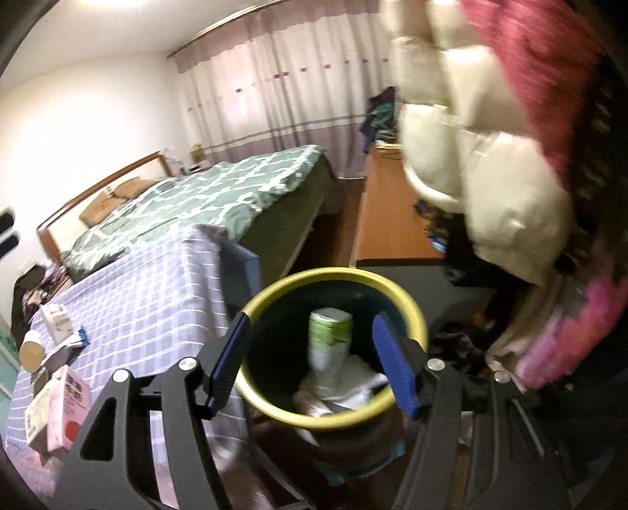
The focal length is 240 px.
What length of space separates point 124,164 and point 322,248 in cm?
254.5

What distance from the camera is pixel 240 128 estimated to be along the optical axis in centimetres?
277.8

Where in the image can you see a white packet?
(57, 321)

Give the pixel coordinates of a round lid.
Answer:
(31, 351)

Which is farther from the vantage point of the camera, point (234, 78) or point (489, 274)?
point (234, 78)

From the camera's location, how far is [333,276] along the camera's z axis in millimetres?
368

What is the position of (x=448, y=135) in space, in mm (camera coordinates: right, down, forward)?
(141, -125, 196)

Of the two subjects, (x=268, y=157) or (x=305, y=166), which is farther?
(x=268, y=157)

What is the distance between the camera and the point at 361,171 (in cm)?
272.1

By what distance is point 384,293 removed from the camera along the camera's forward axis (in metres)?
0.322

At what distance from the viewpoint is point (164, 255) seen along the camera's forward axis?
1.362 ft

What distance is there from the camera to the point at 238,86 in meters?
2.439

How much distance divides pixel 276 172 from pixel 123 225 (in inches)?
54.13

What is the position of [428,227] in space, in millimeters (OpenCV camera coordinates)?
(307, -77, 577)

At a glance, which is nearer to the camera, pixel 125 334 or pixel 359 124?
pixel 125 334

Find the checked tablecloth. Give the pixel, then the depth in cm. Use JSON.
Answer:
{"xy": [156, 298], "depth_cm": 31.9}

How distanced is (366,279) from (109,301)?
47.8 centimetres

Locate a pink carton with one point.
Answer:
[58, 408]

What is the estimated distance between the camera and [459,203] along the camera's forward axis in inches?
9.22

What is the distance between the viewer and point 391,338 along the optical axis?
0.092 meters

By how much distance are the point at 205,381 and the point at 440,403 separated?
0.074 metres
